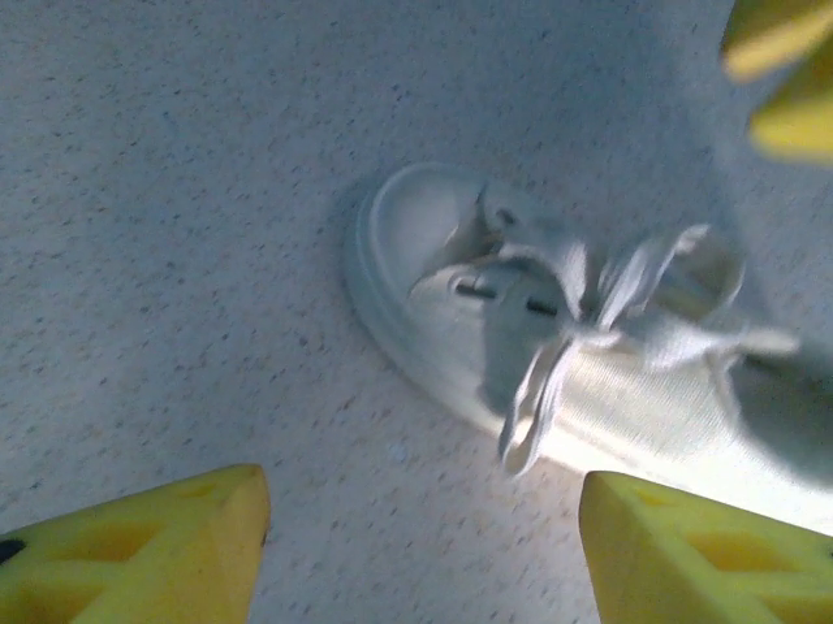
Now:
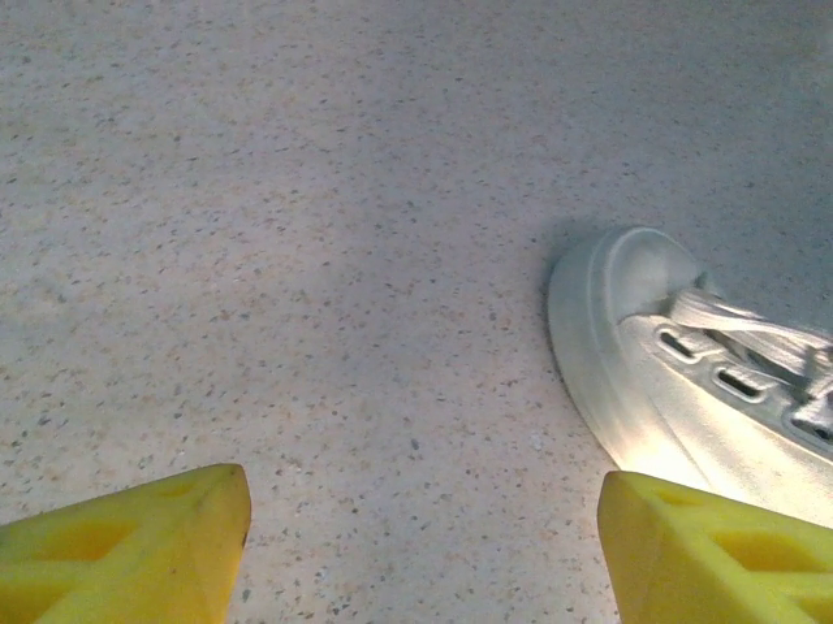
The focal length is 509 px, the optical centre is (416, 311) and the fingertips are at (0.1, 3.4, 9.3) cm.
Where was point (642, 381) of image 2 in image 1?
[457, 350]
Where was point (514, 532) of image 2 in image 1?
[407, 563]
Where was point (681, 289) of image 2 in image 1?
[467, 215]
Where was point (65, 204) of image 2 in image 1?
out of view
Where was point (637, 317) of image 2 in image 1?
[423, 281]
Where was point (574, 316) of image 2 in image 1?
[371, 306]
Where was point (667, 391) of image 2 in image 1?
[484, 349]
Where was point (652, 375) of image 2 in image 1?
[464, 338]
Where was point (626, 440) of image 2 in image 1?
[478, 411]
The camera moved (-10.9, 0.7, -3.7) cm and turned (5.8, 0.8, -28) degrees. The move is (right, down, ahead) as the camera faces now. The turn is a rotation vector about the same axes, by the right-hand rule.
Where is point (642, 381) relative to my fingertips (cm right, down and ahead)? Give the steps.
In image 1: (457, 350)
Lens distortion: small
Corrected for the turn = (457, 350) rotated by (-5.8, -0.8, 28) degrees = (415, 414)
Disparity in x = 415 - 642 = -227 px
Pixels from centre = 415 - 416 = -1 px
Depth = (focal length · move right - pixels from centre · move ahead) / disparity = (509 · (-10.9) - (-1) · (-3.7)) / (-227) = (-5548.1 - 3.7) / (-227) = -5551.8 / (-227) = 24.5 cm
Right of the camera = (x - centre x) · depth / focal length = (642 - 416) · 24.5 / 509 = 10.9 cm
Down from the camera = (y - centre y) · depth / focal length = (381 - 311) · 24.5 / 509 = 3.4 cm
From the fingertips = (right, down, depth) - fingertips = (10.9, 3.4, 24.5) - (0.1, 3.4, 9.3) = (10.8, 0.0, 15.2) cm
Is that point where the fingertips would close? no
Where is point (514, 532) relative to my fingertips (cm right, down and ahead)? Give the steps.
In image 1: (407, 563)
Lens distortion: small
Corrected for the turn = (407, 563) rotated by (-5.8, -0.8, 28) degrees = (263, 591)
Disparity in x = 263 - 514 = -251 px
Pixels from centre = 263 - 416 = -153 px
Depth = (focal length · move right - pixels from centre · move ahead) / disparity = (509 · (-10.9) - (-153) · (-3.7)) / (-251) = (-5548.1 - 566.1) / (-251) = -6114.2 / (-251) = 24.4 cm
Right of the camera = (x - centre x) · depth / focal length = (514 - 416) · 24.4 / 509 = 4.7 cm
Down from the camera = (y - centre y) · depth / focal length = (532 - 311) · 24.4 / 509 = 10.6 cm
From the fingertips = (right, down, depth) - fingertips = (4.7, 10.6, 24.4) - (0.1, 3.4, 9.3) = (4.6, 7.2, 15.1) cm
Is that point where the fingertips would close? no
